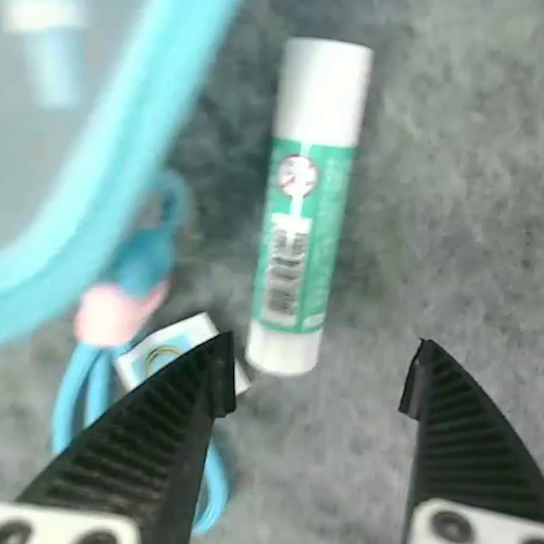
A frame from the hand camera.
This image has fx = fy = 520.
- What gripper opening do I need for the glue stick near (307, 263)? Reply in plain English.
- The glue stick near (307, 263) is roughly 2.0 cm across.
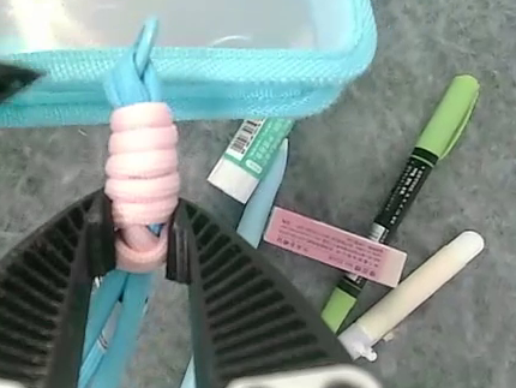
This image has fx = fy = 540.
- What gripper opening do I need for the pink eraser near (335, 248)? Reply in plain English.
- The pink eraser near (335, 248) is roughly 1.6 cm across.
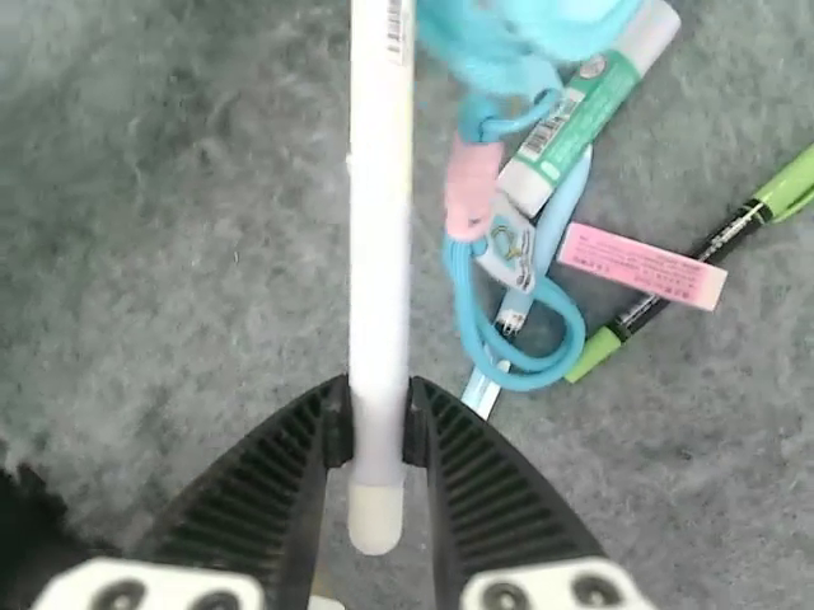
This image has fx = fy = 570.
- What gripper opening do I need for the flat pink rectangular eraser near (642, 266)? Reply in plain English.
- The flat pink rectangular eraser near (642, 266) is roughly 1.7 cm across.
